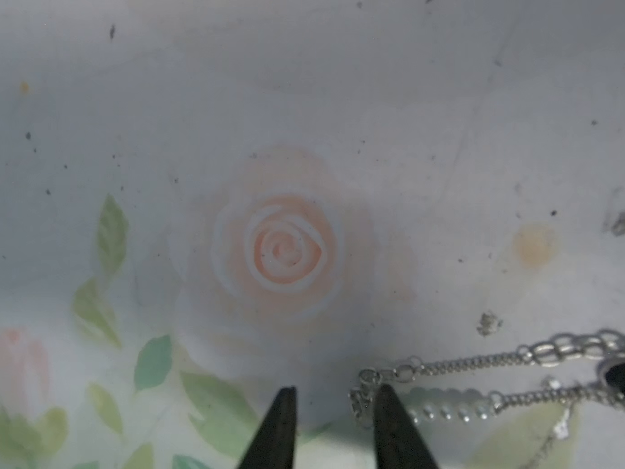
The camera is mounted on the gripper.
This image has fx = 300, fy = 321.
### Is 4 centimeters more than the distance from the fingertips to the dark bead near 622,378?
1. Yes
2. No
2

